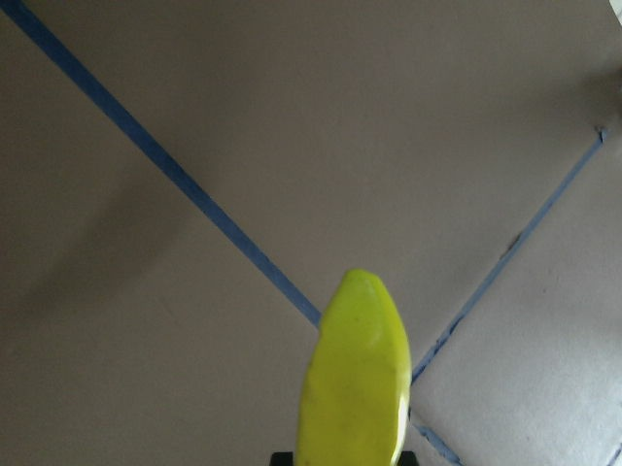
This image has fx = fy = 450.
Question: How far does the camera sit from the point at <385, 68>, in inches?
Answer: Approximately 12.9 inches

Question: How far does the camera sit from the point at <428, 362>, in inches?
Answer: Approximately 16.1 inches

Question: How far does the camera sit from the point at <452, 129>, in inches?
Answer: Approximately 14.4 inches

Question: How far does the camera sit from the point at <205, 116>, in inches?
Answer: Approximately 10.9 inches

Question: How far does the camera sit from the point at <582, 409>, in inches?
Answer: Approximately 21.4 inches

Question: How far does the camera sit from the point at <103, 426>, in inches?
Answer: Approximately 11.3 inches

